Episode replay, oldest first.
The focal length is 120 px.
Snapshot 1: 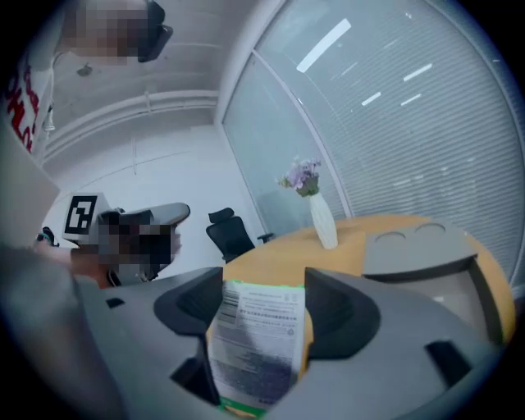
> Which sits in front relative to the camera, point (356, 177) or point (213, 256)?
point (356, 177)
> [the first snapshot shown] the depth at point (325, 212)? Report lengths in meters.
0.41
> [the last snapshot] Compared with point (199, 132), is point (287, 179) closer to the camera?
Yes
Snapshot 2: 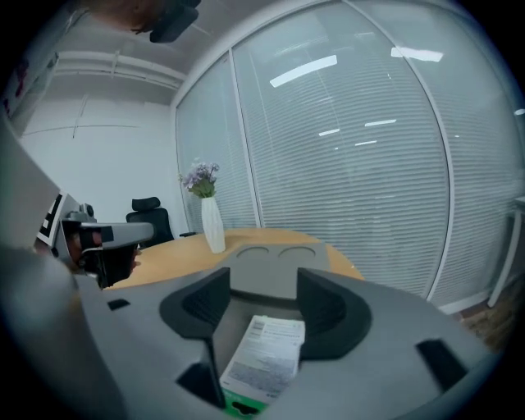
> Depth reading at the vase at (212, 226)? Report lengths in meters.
0.43
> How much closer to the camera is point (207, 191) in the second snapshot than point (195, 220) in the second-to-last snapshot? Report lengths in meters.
1.03
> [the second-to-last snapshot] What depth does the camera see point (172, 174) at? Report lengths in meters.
1.42
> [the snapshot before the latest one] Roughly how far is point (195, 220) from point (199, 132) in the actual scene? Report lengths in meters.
1.42
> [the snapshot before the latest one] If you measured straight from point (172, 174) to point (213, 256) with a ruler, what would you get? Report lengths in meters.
1.20
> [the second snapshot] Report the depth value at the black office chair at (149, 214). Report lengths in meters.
1.14
